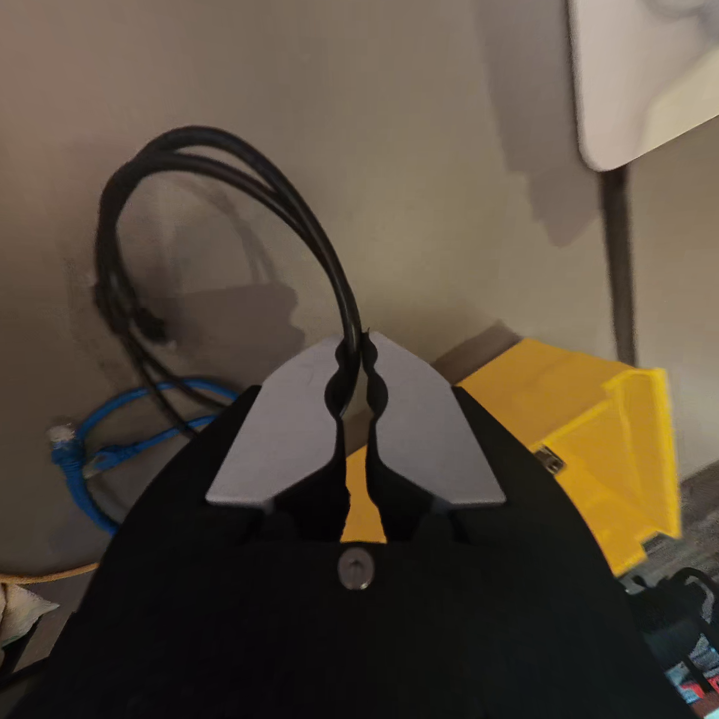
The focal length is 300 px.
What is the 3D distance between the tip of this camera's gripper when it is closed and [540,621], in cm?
11.4

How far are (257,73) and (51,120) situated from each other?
0.356ft

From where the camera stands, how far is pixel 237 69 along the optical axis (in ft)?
0.536

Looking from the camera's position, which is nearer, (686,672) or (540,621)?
(540,621)

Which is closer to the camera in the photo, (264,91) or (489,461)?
(489,461)

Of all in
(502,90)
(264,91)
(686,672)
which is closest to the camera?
(264,91)

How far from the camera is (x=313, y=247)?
0.365ft

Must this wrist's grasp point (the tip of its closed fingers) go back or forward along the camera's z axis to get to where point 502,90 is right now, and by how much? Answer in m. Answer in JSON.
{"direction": "forward", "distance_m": 0.051}

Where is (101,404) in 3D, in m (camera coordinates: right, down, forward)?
(-0.184, 0.032, 0.216)

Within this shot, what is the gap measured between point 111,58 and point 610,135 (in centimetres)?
31.2

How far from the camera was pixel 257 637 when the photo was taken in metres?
0.042

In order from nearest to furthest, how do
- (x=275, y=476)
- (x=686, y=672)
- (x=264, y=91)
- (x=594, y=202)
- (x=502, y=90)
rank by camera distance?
1. (x=275, y=476)
2. (x=264, y=91)
3. (x=502, y=90)
4. (x=594, y=202)
5. (x=686, y=672)

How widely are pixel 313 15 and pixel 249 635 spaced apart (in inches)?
9.94

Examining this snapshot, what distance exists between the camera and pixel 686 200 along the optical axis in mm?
256

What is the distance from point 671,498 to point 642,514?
57 mm

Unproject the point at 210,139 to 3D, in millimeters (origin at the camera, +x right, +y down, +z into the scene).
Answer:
(-50, -74, 101)

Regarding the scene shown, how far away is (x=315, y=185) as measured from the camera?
7.59 inches

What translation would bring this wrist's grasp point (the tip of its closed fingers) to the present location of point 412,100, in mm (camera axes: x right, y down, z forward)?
(33, -150, 43)

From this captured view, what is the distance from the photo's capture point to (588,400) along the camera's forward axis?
0.599 ft

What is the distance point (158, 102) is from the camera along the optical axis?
162 mm

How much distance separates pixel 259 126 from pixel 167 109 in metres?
0.047

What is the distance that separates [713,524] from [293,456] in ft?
10.610

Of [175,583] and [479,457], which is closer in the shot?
[175,583]

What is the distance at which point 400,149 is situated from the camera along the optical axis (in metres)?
0.196

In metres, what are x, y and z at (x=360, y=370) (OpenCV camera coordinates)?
(0.001, 0.009, 0.252)

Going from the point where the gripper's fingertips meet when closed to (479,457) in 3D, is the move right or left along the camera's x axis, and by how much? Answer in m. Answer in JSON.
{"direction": "right", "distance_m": 0.030}

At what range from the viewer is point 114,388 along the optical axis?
21.4 cm
